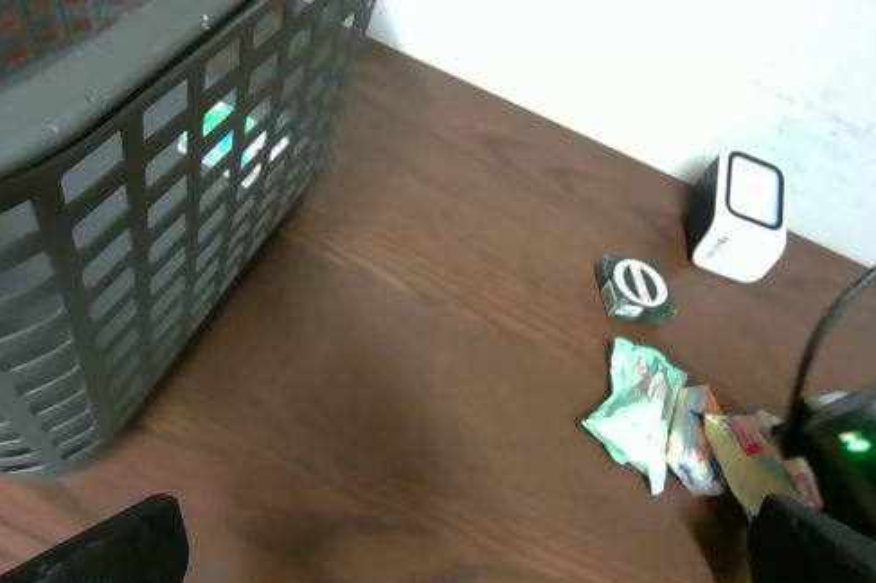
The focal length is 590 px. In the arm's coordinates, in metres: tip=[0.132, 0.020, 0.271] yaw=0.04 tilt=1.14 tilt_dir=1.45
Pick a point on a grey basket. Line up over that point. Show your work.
Grey basket: at (92, 191)
Where the gripper would land: below the picture
Offset right in the picture ≈ -0.101 m
Offset up in the picture ≈ 0.109 m
Picture right, in the arm's axes = (cos(yaw), sin(yaw)) = (cos(0.04), sin(0.04)) = (0.999, 0.040)
Picture up, in the arm's axes = (-sin(yaw), cos(yaw)) = (-0.040, 0.999)
Move = offset right * picture right + offset up * picture up = -0.101 * (0.999, 0.040) + 0.109 * (-0.040, 0.999) = (-0.105, 0.105) m
Target = tip + move = (0.132, 0.020) + (-0.105, 0.105) = (0.027, 0.125) m
Length of the move = sqrt((-0.105)^2 + 0.105^2) = 0.148 m
Lined up already (within 0.02 m)? 0.148 >= 0.02, so no
